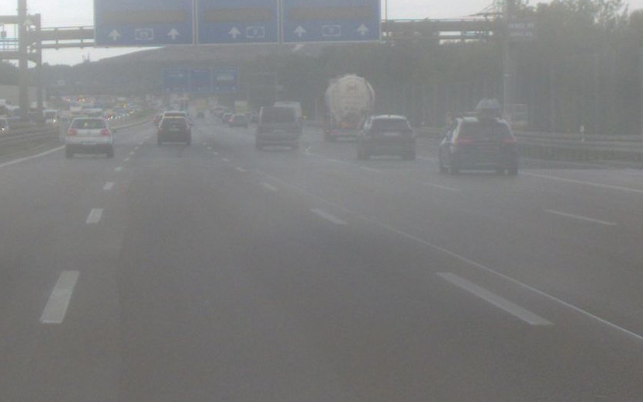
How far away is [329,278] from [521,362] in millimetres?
7741

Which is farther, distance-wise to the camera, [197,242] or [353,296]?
[197,242]

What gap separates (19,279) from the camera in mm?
23201

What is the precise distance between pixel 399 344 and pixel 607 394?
3065 mm

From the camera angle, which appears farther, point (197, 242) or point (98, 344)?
point (197, 242)

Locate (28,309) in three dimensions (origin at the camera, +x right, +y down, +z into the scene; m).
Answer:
(-2.18, 0.80, 19.69)

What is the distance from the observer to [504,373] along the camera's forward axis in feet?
51.0

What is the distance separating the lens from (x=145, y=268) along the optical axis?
24.7 m

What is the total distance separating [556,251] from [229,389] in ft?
46.0

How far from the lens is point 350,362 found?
15.9 metres

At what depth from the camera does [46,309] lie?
64.7 feet

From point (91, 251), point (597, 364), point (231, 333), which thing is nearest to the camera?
point (597, 364)

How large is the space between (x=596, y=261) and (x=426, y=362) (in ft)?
36.2

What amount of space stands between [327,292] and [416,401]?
8.12 m

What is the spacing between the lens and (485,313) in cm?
1973

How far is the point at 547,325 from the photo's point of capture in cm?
1880

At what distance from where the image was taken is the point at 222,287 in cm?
2233

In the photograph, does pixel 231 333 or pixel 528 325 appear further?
pixel 528 325

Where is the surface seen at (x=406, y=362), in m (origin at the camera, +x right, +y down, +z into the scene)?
(0.51, 0.96, 15.93)

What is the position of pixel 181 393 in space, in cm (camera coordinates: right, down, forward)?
(-74, 102, 1410)

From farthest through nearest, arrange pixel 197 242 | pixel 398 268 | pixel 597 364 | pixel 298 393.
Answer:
pixel 197 242
pixel 398 268
pixel 597 364
pixel 298 393

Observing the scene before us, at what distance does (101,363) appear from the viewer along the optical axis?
15719 millimetres

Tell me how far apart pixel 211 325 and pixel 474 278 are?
228 inches
